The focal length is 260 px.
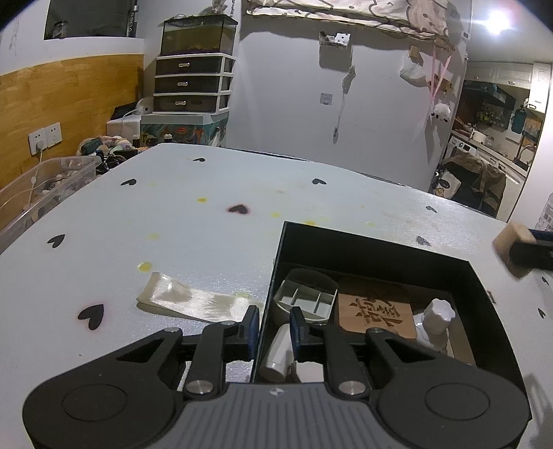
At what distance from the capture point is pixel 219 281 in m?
0.246

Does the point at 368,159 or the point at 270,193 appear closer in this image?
the point at 270,193

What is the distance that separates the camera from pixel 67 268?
221mm

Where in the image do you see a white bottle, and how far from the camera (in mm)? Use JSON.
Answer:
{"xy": [436, 319], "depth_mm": 194}

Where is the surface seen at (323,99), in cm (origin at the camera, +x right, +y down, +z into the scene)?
(22.8, -72.9, 106.3)

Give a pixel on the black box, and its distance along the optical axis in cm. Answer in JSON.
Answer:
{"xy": [376, 249], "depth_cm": 22.1}

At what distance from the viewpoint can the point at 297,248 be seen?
230mm

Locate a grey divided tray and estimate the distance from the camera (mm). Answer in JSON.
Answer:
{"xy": [306, 298], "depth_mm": 212}

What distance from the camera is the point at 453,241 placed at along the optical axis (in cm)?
38.5

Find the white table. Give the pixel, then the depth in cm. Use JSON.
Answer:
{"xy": [172, 214], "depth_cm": 32.9}

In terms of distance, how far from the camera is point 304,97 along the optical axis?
1072 mm

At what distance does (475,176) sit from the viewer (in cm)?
100.1

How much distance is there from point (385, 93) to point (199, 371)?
132.3cm

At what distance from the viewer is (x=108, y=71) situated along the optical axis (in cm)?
79.5

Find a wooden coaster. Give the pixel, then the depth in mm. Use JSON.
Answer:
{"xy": [374, 307], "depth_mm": 213}

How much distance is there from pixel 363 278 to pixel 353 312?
1.84 inches

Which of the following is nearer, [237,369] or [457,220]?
[237,369]

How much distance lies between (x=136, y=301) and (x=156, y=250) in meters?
0.075

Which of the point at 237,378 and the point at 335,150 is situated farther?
the point at 335,150

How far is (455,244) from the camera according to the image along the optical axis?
379 millimetres

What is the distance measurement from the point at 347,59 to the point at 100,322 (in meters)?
1.296

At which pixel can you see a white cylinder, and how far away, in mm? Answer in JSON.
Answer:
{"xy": [276, 352], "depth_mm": 171}

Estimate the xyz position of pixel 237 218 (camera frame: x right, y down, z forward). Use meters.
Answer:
(-0.051, -0.044, 0.340)
